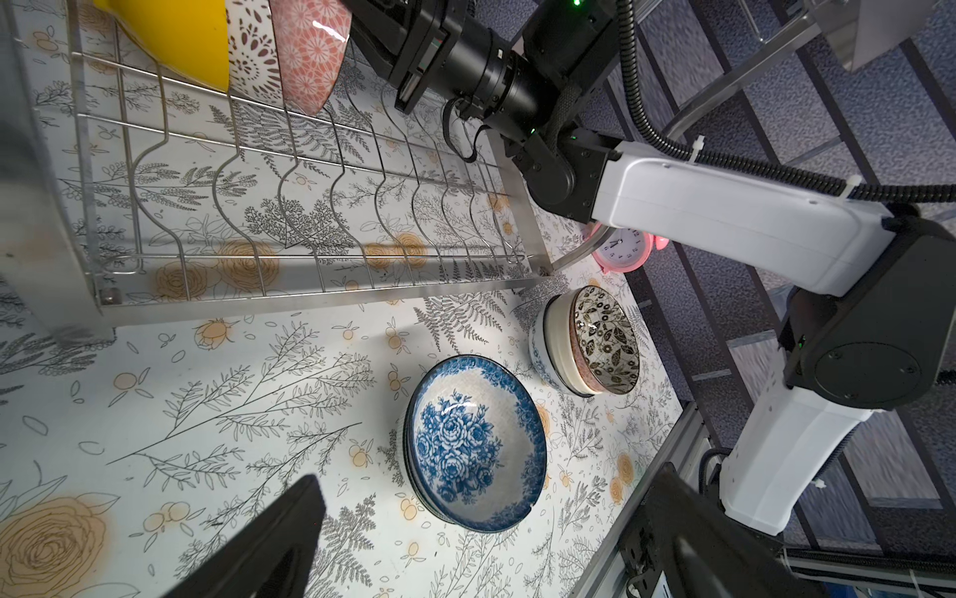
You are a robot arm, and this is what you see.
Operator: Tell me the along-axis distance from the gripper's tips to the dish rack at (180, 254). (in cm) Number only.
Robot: 15.2
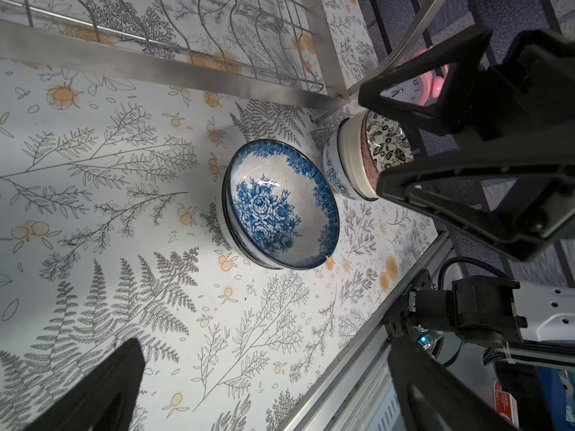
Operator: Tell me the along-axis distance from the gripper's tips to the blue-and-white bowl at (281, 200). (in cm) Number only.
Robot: 18.7
